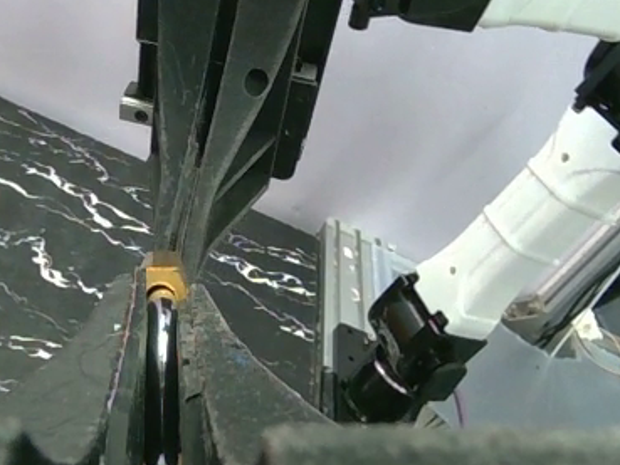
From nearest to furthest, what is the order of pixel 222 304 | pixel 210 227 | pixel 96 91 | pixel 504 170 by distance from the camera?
pixel 210 227 < pixel 222 304 < pixel 96 91 < pixel 504 170

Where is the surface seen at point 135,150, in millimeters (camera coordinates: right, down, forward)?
(-210, -99, 850)

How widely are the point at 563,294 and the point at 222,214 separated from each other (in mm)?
754

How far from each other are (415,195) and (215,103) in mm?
697

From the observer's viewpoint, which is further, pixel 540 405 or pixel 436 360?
pixel 540 405

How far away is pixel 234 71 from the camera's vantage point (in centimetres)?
24.4

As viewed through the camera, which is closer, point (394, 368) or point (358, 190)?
point (394, 368)

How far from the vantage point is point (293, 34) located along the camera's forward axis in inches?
9.61

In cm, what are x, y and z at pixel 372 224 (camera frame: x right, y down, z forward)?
(7.4, -1.1, 94.9)

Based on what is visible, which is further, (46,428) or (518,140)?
(518,140)

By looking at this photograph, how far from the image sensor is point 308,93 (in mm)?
281

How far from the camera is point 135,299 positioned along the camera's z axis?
0.13 metres

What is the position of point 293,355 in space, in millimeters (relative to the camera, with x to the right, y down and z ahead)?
(-19, 120, 726)

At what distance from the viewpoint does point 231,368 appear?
0.10 meters

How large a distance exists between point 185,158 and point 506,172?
73.0 centimetres

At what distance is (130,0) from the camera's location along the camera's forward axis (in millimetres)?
773

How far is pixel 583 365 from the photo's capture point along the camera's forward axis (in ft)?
3.23

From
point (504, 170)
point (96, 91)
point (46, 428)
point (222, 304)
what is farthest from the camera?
point (504, 170)

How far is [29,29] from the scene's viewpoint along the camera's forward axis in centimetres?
78.8

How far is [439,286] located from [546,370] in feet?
1.24

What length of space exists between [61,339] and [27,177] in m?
0.21

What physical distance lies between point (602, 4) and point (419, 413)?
0.42m

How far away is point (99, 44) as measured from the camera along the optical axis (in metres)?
0.80
